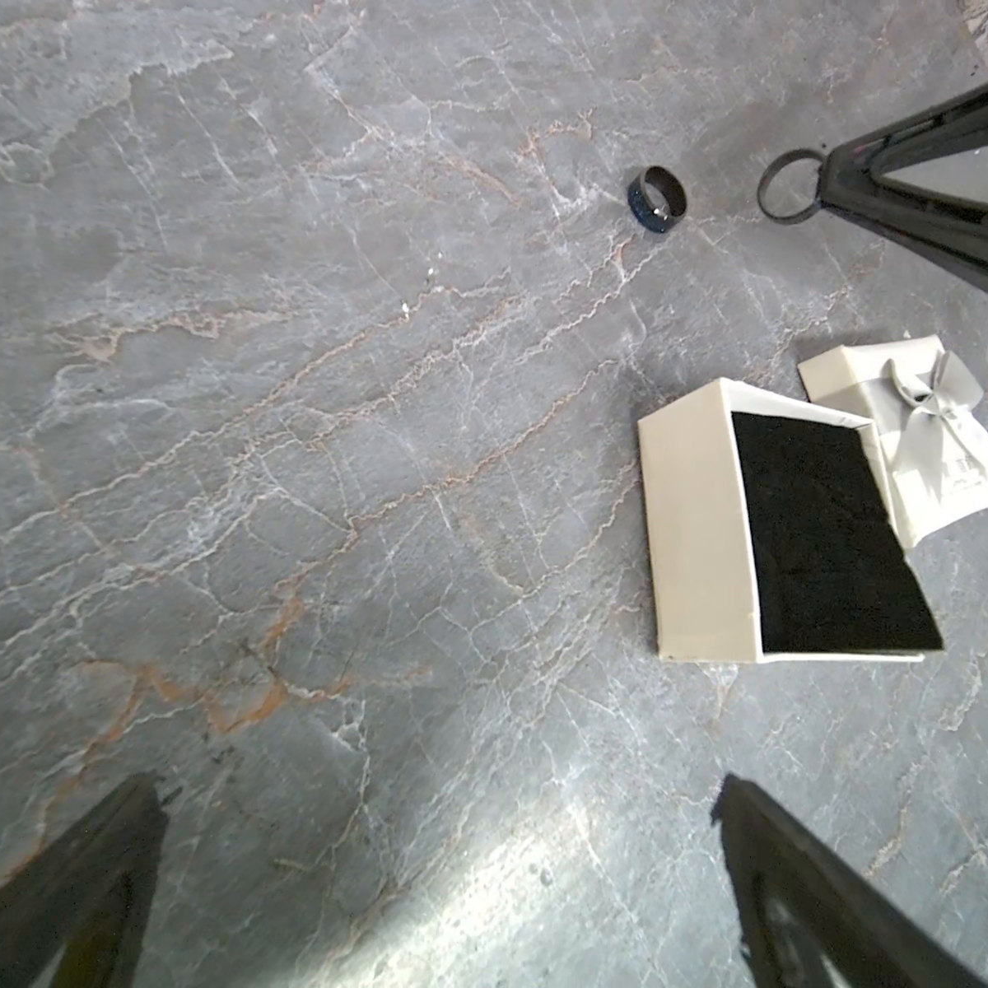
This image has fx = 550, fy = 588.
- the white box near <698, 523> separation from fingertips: 103 mm
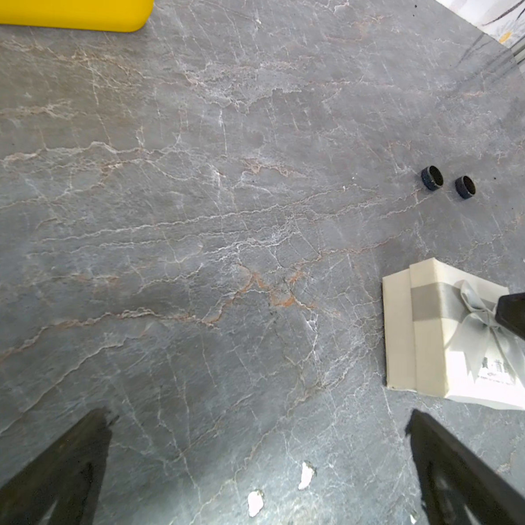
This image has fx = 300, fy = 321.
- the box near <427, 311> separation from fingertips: 131 mm
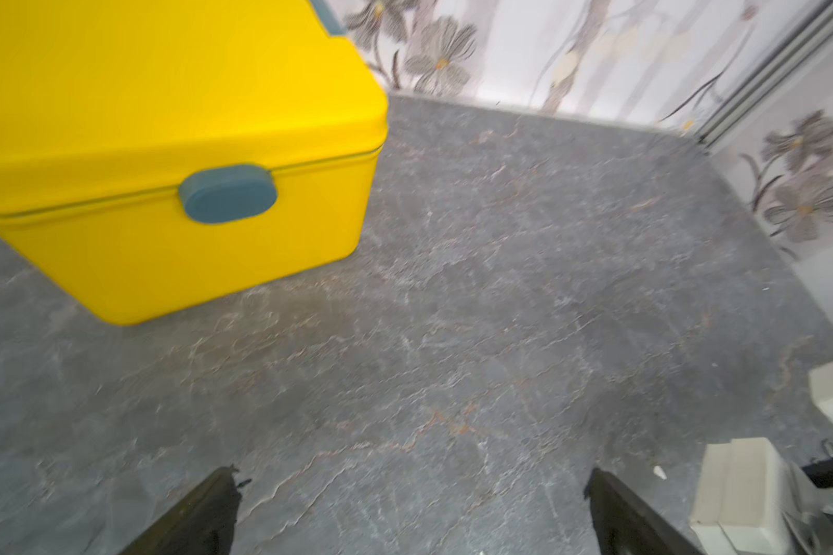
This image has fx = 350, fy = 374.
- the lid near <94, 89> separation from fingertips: 208 mm
